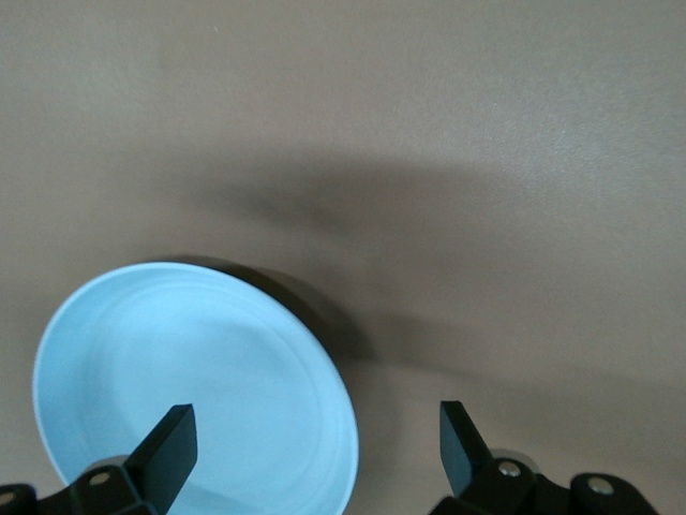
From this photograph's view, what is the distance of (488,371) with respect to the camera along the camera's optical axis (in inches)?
8.57

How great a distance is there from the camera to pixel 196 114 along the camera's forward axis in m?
0.23

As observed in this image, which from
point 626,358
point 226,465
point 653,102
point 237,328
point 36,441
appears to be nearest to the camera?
point 653,102

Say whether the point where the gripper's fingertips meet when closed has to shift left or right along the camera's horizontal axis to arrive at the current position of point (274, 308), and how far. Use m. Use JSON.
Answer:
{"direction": "left", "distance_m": 0.026}

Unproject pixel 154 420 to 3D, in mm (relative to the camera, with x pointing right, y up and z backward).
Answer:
(-125, -105, -269)

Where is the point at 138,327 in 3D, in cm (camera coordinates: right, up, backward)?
(-12.8, -4.2, -25.4)

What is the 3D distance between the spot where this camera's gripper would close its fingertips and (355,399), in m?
0.08

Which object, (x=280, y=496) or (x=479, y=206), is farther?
(x=280, y=496)

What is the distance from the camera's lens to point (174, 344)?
0.25 meters

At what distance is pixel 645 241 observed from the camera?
7.40 inches

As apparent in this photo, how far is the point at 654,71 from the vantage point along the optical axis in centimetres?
17.4

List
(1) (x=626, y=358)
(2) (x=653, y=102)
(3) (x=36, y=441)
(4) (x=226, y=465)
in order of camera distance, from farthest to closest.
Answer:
(3) (x=36, y=441), (4) (x=226, y=465), (1) (x=626, y=358), (2) (x=653, y=102)

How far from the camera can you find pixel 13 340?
0.29 metres

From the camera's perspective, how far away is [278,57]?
20.9cm

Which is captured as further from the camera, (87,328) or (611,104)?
(87,328)

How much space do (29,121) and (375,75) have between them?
214 mm

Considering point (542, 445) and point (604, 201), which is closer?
point (604, 201)

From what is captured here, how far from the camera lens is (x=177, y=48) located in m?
0.22

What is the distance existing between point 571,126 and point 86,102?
0.856 feet

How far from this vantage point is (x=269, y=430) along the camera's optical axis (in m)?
0.25

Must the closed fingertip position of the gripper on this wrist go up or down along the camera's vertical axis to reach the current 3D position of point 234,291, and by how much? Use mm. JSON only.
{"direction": "up", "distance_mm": 42}

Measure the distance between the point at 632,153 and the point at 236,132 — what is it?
19.2cm

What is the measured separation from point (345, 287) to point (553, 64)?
0.473 ft

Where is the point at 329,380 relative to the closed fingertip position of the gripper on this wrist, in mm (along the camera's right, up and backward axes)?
(2, -6, -61)

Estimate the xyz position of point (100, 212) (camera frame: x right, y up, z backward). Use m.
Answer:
(-0.152, 0.029, -0.254)

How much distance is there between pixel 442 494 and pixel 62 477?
23.7 cm

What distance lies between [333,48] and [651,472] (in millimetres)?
265
